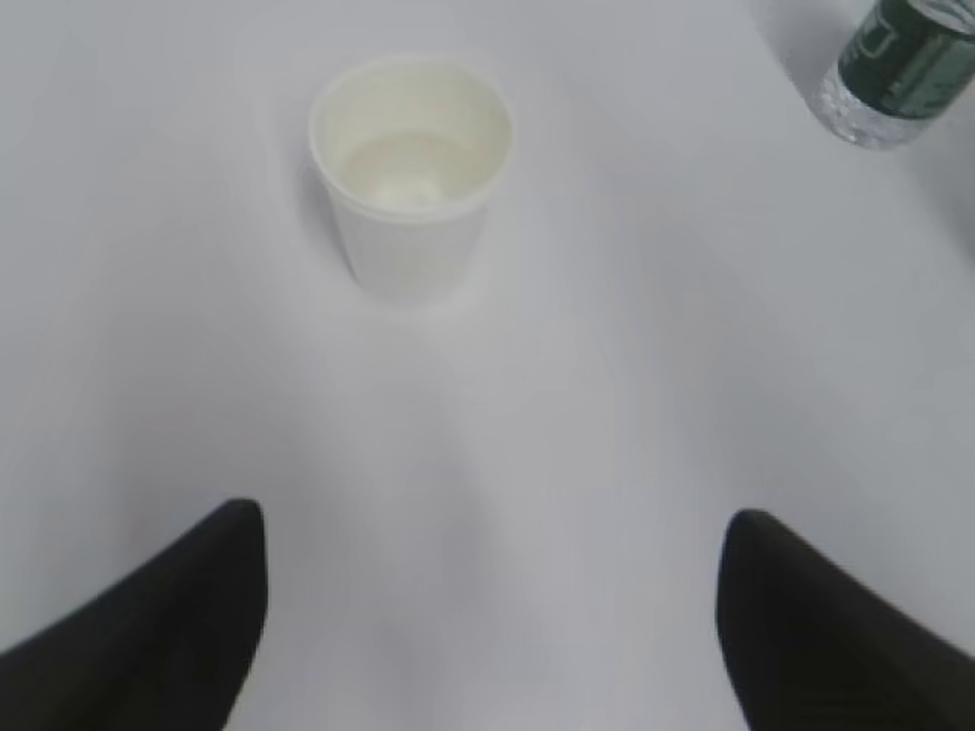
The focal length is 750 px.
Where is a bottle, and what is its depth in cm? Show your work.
Pixel: (905, 64)
Opposite edges: (857, 33), (953, 100)
Apparent size = sqrt((953 - 857)^2 + (100 - 33)^2) = 117 px
True size: about 5.6 cm
Distance from the camera = focal length * true size / apparent size = 750 * 5.6 / 117 = 35.9 cm
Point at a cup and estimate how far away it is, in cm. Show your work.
Pixel: (412, 133)
Opposite edges: (385, 59), (461, 279)
Apparent size = sqrt((461 - 385)^2 + (279 - 59)^2) = 233 px
True size: about 8.9 cm
Distance from the camera = focal length * true size / apparent size = 750 * 8.9 / 233 = 28.6 cm
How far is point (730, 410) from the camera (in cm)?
31.7
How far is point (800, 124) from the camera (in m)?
0.392
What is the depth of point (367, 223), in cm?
25.4
